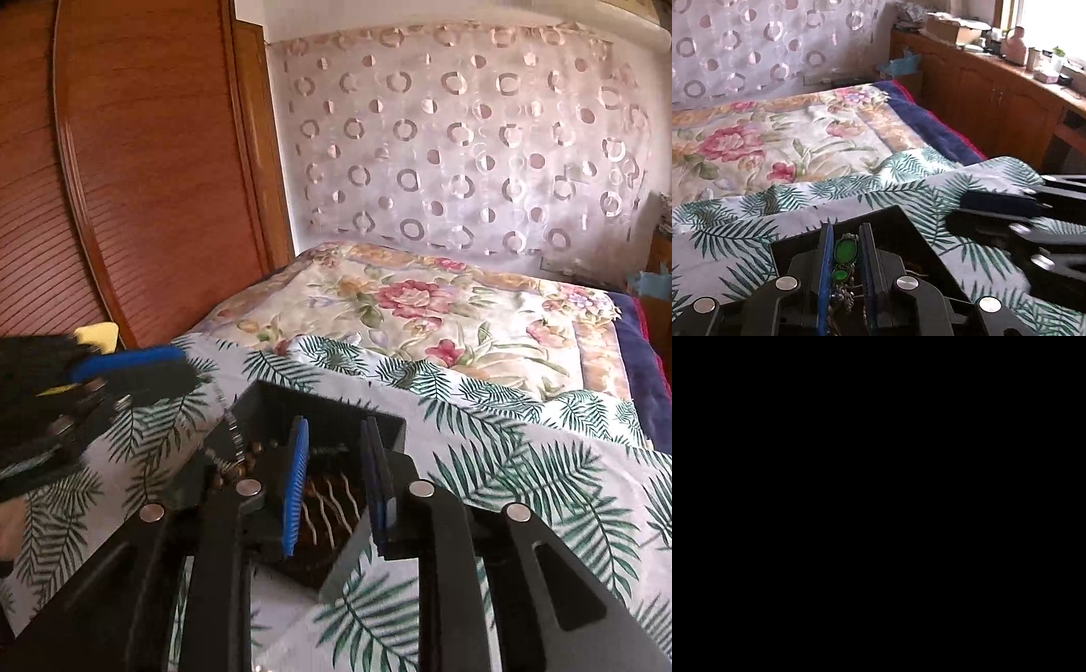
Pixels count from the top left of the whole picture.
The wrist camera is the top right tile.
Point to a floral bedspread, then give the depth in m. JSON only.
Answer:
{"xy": [760, 147], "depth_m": 0.892}

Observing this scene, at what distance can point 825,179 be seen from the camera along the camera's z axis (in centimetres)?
78.5

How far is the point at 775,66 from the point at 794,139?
1.103 m

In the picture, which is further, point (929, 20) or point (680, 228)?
point (929, 20)

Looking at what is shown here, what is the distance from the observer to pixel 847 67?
1999mm

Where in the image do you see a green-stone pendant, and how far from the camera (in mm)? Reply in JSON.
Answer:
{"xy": [846, 251], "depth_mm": 118}

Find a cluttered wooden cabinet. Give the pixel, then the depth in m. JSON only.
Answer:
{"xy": [999, 87], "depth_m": 1.334}

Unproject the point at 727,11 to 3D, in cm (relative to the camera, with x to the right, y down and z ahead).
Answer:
(-96.9, -104.8, 133.9)

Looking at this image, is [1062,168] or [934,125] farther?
[1062,168]

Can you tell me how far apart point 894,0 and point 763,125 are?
158.1cm

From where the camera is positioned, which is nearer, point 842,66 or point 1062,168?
point 1062,168

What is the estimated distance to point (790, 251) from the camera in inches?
8.34

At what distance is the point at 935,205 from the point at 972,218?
0.653 feet

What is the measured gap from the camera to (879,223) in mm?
250

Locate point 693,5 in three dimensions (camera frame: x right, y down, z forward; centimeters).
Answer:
(-116.3, -107.2, 118.6)

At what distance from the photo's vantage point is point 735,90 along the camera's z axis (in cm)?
168.7

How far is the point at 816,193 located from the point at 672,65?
1.567m

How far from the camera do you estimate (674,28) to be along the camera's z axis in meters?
1.195

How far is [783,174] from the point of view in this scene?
782mm

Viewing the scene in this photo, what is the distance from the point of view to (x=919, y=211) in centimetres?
33.0

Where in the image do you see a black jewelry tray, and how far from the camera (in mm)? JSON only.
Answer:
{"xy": [903, 230], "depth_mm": 247}
